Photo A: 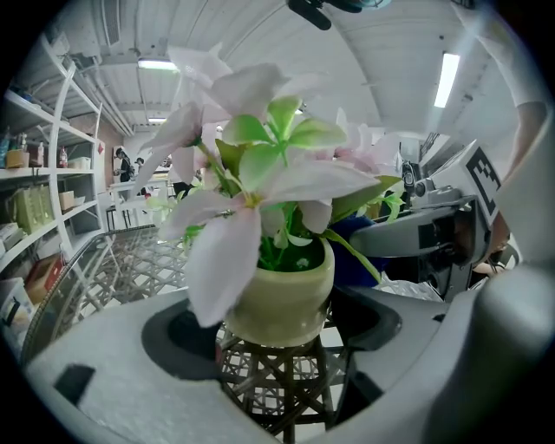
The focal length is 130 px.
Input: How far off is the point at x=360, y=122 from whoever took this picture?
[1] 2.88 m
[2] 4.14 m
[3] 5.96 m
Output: [1] 2.88 m
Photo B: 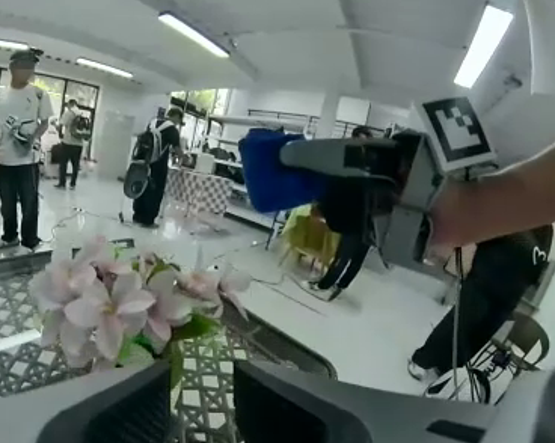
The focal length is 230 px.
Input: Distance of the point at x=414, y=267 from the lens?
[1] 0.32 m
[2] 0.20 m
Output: [2] 0.20 m
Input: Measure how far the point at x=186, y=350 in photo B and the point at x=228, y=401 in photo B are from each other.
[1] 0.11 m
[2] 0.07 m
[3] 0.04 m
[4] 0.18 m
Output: [1] 0.11 m
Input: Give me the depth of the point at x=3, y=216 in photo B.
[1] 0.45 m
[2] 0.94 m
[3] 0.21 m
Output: [2] 0.94 m
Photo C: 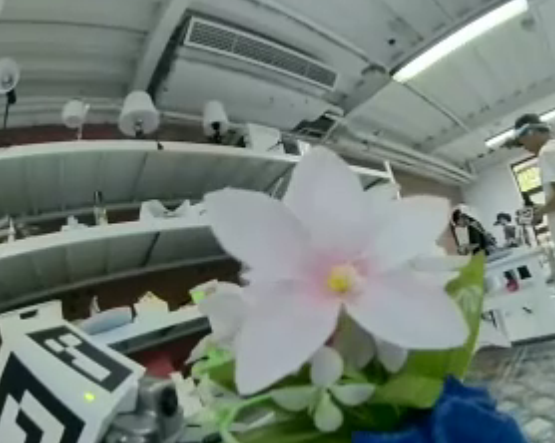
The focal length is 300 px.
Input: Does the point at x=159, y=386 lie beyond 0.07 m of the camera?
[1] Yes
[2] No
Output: [1] Yes
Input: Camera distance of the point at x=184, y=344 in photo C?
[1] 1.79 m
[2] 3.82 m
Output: [1] 1.79 m
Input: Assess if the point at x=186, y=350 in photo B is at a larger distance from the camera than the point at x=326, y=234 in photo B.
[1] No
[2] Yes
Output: [1] No
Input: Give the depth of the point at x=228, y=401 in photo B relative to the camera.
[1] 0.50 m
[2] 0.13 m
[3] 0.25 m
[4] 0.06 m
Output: [3] 0.25 m
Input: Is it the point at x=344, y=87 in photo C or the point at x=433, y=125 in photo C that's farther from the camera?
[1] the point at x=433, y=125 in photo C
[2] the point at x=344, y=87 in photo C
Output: [1] the point at x=433, y=125 in photo C
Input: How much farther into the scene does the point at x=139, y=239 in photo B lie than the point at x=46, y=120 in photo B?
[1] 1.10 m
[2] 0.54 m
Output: [1] 1.10 m
